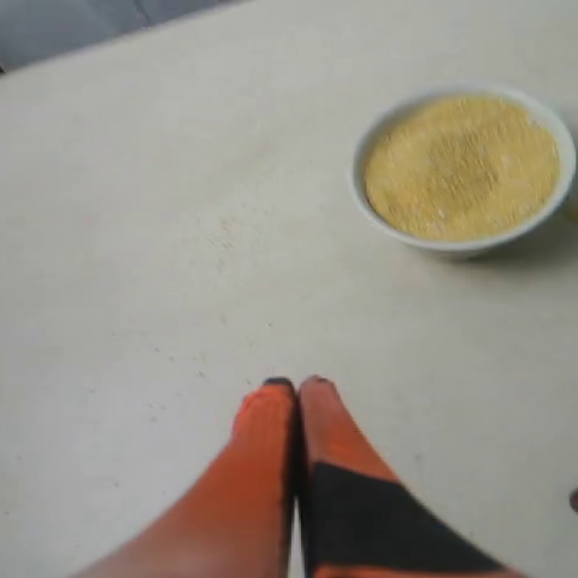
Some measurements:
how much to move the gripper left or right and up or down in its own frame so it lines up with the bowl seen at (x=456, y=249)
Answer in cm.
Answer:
To line the gripper up with the bowl seen at (x=456, y=249) in its own frame, it should move 8.7 cm to the right and 3.5 cm down.
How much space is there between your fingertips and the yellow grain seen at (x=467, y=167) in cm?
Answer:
The yellow grain seen at (x=467, y=167) is 26.8 cm away.
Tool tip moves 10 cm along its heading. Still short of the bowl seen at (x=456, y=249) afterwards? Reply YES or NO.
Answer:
YES.
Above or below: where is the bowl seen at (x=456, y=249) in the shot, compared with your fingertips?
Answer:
In the shot, the bowl seen at (x=456, y=249) is above the fingertips.
